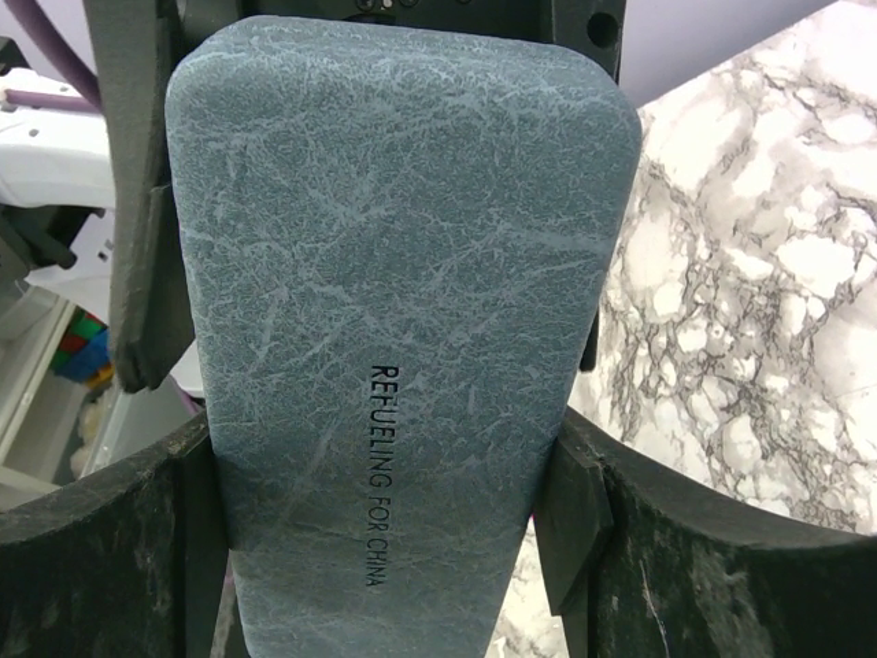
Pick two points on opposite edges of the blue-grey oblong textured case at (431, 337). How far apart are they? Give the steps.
Real size ≈ 6.3 cm
Edges: (198, 337), (584, 337)
Size in pixels = 584 - 198 = 386 px
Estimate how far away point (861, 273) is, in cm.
39.7
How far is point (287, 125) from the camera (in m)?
0.08
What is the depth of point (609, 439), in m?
0.11
